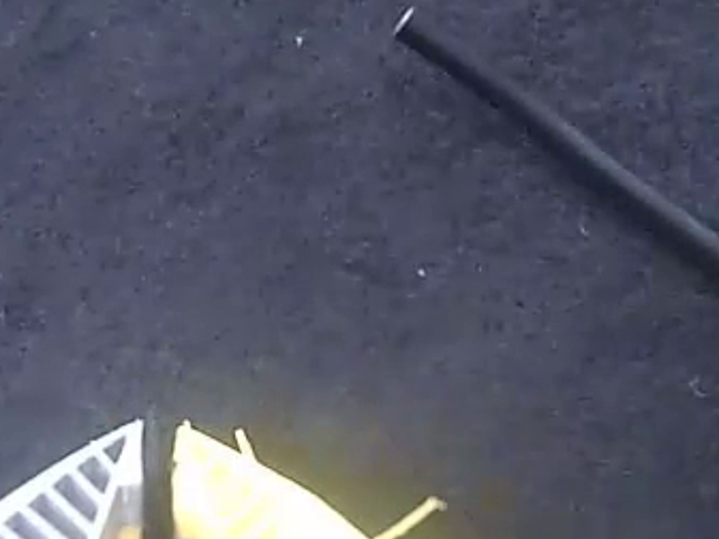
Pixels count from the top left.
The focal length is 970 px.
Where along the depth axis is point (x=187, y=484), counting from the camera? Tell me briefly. Point (x=187, y=484) appears at a camera distance of 4.3 in.
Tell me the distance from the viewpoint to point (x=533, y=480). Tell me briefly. Point (x=533, y=480) lies at roughly 5.0 in from the camera.
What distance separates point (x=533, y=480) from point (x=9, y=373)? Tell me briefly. Straight-line distance, point (x=533, y=480) to point (x=9, y=373): 2.8 in.
